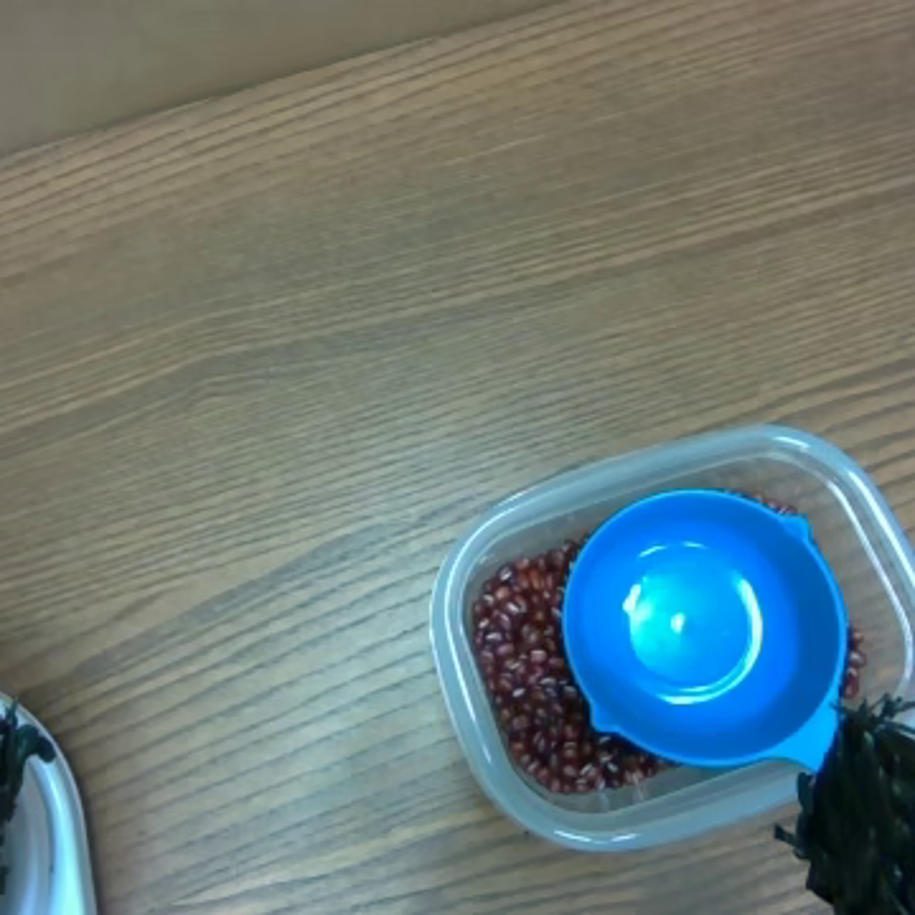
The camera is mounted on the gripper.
Is the blue bowl located at (705, 623) still farther away than 9 in along the line the tool tip is pointing? Reply YES or NO.
=> NO.
How far do I shift left or right to line up with the blue bowl located at (705, 623)?
=> 3.9 in right.
